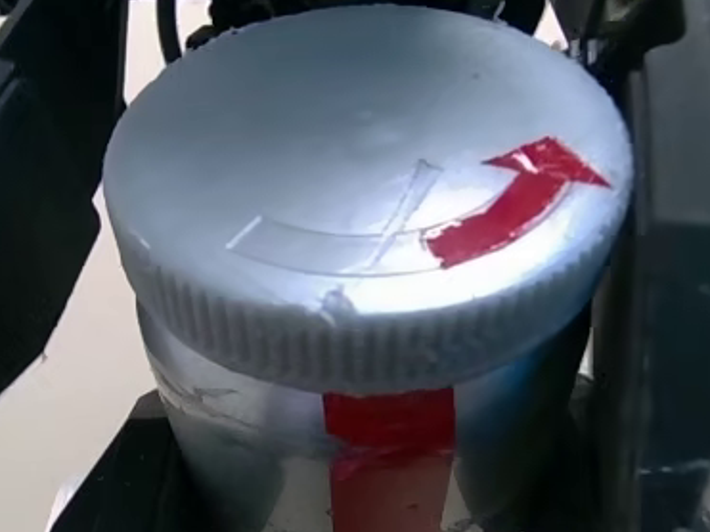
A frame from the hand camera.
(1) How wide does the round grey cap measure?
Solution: about 0.049 m
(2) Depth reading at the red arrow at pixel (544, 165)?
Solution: about 0.070 m
